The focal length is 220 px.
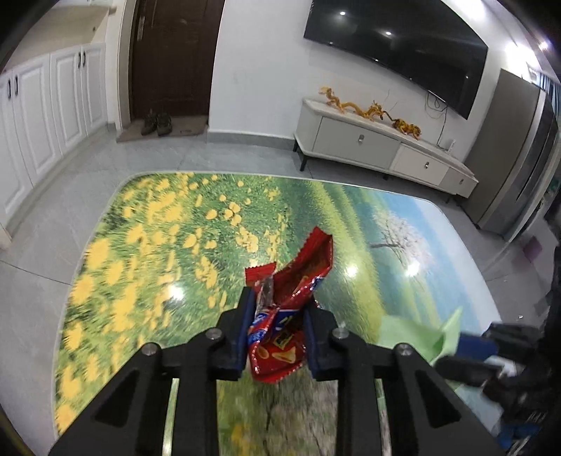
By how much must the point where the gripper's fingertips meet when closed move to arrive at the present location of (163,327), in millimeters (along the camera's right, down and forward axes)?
(-89, 37, 11)

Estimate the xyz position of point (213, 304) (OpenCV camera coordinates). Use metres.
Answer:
(-0.053, 0.056, 0.164)

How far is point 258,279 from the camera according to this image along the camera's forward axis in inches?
4.62

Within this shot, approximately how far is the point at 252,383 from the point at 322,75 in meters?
1.503

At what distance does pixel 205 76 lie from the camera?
143.0 cm

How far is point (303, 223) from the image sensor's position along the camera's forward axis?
0.817ft

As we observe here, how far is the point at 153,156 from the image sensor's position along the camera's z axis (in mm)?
1172

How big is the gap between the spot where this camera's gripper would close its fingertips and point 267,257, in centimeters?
8.0

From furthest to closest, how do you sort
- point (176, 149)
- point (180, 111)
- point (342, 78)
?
point (180, 111)
point (176, 149)
point (342, 78)

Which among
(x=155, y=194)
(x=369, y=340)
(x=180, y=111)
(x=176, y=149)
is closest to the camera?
(x=369, y=340)

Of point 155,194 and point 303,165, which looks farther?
point 303,165

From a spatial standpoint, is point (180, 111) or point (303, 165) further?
point (180, 111)

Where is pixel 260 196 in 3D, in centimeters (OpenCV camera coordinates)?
(-2.2, -5.0, 26.9)

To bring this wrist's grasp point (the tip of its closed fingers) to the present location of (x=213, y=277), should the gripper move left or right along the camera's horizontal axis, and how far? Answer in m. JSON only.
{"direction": "left", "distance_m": 0.057}

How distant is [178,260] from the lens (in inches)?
7.30

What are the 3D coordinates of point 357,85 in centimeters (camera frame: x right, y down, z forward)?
(53.6, -101.3, 111.4)

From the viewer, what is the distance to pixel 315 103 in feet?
3.676

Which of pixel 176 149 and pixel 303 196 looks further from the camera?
pixel 176 149

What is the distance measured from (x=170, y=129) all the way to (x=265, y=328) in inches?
71.59

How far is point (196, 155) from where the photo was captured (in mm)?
1234

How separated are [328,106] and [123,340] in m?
1.413

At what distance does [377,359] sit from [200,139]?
1.650 meters

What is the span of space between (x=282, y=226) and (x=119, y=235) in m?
0.186

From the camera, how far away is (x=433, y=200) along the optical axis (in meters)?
1.529

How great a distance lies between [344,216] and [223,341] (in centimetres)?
23.7

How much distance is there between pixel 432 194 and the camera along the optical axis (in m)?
1.619

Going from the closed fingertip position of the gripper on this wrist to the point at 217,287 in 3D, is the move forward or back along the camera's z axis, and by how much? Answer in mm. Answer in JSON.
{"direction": "forward", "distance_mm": 46}
